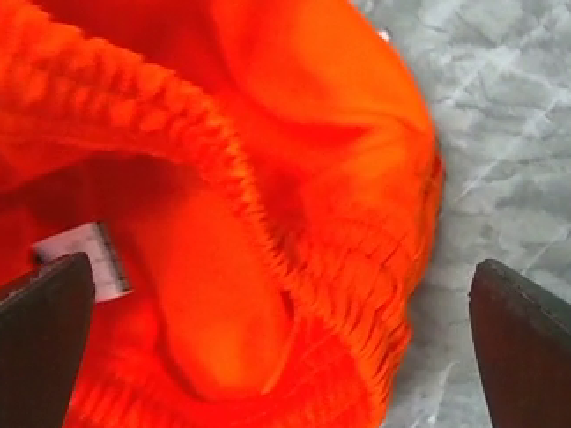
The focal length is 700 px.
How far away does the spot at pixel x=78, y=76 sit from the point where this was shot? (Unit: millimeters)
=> 182 millimeters
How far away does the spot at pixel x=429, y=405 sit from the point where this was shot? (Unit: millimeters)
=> 258 millimeters
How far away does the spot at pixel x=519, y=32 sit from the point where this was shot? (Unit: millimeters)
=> 254 millimeters
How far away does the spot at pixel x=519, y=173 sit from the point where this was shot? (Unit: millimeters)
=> 253 millimeters
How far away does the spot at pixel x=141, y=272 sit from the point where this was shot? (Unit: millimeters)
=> 272 millimeters
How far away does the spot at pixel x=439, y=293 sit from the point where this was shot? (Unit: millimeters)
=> 258 millimeters
